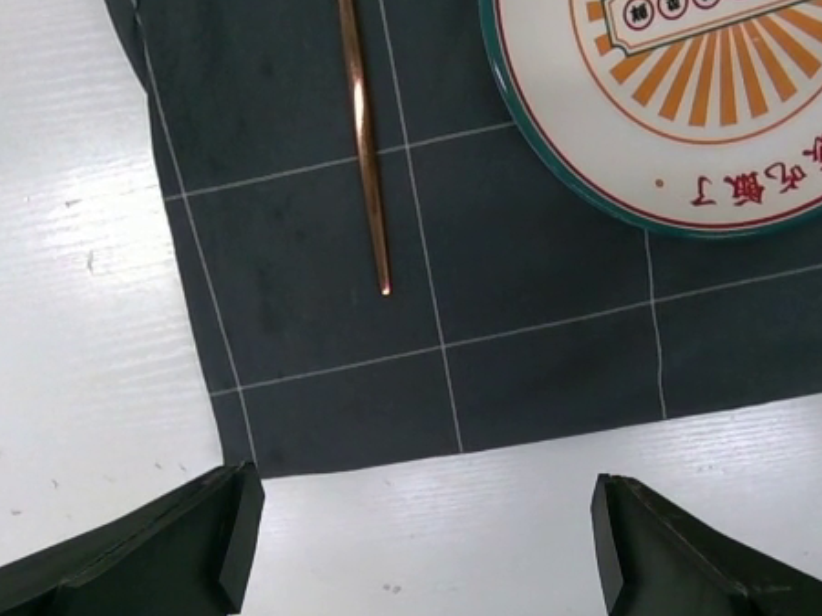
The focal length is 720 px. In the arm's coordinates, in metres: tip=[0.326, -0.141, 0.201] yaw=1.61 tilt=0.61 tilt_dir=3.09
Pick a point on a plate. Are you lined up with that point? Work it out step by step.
Plate: pixel (704, 97)
Where the gripper would land if it went straight down: (416, 332)
Offset right in the image ≈ 0.121 m
Offset up in the image ≈ 0.100 m
Image right, in the arm's axes = (cos(yaw), sin(yaw)) = (cos(1.61), sin(1.61)) = (-0.039, 0.999)
Image up, in the arm's axes = (-sin(yaw), cos(yaw)) = (-0.999, -0.039)
Move = offset right * image right + offset up * image up = 0.121 * (-0.039, 0.999) + 0.100 * (-0.999, -0.039) = (-0.105, 0.117) m
New position = tip + move = (0.326, -0.141) + (-0.105, 0.117) = (0.221, -0.024) m
Distance to move = sqrt((-0.105)^2 + 0.117^2) = 0.157 m
Lined up (within 0.02 m)? 0.157 >= 0.02, so no
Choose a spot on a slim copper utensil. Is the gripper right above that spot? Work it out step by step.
Slim copper utensil: pixel (355, 70)
Where the gripper would land if it went straight down: (416, 332)
Offset right in the image ≈ -0.025 m
Offset up in the image ≈ 0.109 m
Image right, in the arm's axes = (cos(yaw), sin(yaw)) = (cos(1.61), sin(1.61)) = (-0.039, 0.999)
Image up, in the arm's axes = (-sin(yaw), cos(yaw)) = (-0.999, -0.039)
Move = offset right * image right + offset up * image up = -0.025 * (-0.039, 0.999) + 0.109 * (-0.999, -0.039) = (-0.108, -0.029) m
New position = tip + move = (0.326, -0.141) + (-0.108, -0.029) = (0.218, -0.170) m
Distance to move = sqrt((-0.108)^2 + (-0.029)^2) = 0.112 m
Lined up (within 0.02 m)? 0.112 >= 0.02, so no
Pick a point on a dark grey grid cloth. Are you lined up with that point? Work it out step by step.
Dark grey grid cloth: pixel (543, 318)
Where the gripper would land if it went straight down: (416, 332)
Offset right in the image ≈ 0.057 m
Offset up in the image ≈ 0.006 m
Image right, in the arm's axes = (cos(yaw), sin(yaw)) = (cos(1.61), sin(1.61)) = (-0.039, 0.999)
Image up, in the arm's axes = (-sin(yaw), cos(yaw)) = (-0.999, -0.039)
Move = offset right * image right + offset up * image up = 0.057 * (-0.039, 0.999) + 0.006 * (-0.999, -0.039) = (-0.008, 0.057) m
New position = tip + move = (0.326, -0.141) + (-0.008, 0.057) = (0.318, -0.084) m
Distance to move = sqrt((-0.008)^2 + 0.057^2) = 0.058 m
Lined up (within 0.02 m)? 0.058 >= 0.02, so no
